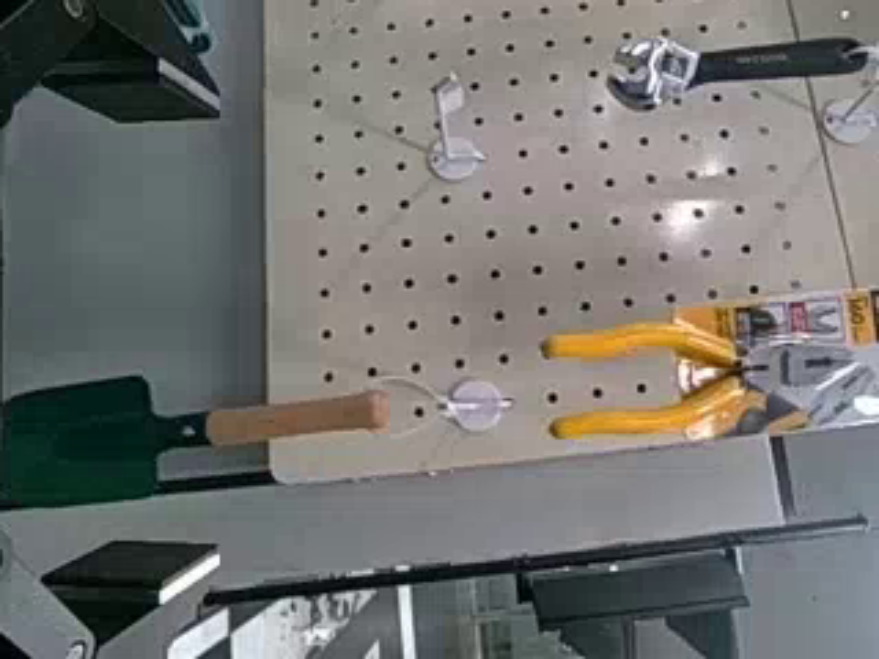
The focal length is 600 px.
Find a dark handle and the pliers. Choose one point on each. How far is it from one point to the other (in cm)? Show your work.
Dark handle: pixel (811, 59), depth: about 33.5 cm
Pliers: pixel (778, 363), depth: about 30.0 cm
Offset across the image: about 17.6 cm
Depth offset = 33.5 - 30.0 = 3.5 cm
Total distance = sqrt(offset across the image^2 + depth offset^2) = sqrt(17.6^2 + 3.5^2) = 17.9 cm
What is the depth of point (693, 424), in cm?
30.3
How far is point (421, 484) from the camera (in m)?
0.41
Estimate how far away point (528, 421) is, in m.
0.38
